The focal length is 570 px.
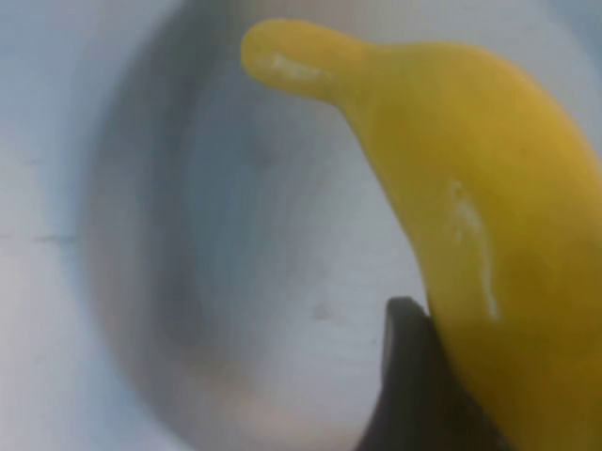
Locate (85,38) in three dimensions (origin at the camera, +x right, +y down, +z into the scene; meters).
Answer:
(-0.076, -0.071, 0.205)

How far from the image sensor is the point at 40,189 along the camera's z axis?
8.43 inches

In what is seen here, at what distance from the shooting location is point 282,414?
22.4 cm

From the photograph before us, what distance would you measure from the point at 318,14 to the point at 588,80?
0.100 metres

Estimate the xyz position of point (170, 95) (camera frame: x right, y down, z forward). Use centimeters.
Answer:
(-4.5, -5.0, 20.0)

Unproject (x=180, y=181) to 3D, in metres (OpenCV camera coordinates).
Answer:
(-0.043, -0.020, 0.208)

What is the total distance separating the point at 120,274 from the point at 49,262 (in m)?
0.029

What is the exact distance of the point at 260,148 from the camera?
209 millimetres

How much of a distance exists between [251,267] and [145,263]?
0.129 ft

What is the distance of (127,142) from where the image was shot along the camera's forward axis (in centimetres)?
20.3

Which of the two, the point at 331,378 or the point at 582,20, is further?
the point at 331,378

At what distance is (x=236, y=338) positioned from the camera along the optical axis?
22.2 cm

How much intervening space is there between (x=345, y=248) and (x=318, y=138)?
0.043 meters

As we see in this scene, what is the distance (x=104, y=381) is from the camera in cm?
22.8

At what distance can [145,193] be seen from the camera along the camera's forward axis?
206 millimetres

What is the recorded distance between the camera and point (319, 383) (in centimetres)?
22.6

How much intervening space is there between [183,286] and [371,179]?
81 mm

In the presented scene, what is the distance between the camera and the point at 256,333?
0.728 feet

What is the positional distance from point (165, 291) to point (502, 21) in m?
0.157
